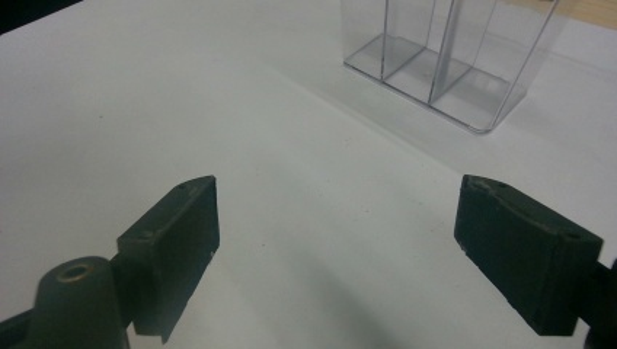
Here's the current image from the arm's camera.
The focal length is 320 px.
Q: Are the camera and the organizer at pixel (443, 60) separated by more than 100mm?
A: Yes.
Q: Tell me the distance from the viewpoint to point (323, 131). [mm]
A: About 221mm.
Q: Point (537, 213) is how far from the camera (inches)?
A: About 2.9in.
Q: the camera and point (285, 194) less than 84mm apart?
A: No.
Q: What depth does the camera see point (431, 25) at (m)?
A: About 0.183m.
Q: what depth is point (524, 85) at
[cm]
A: About 19.4cm.
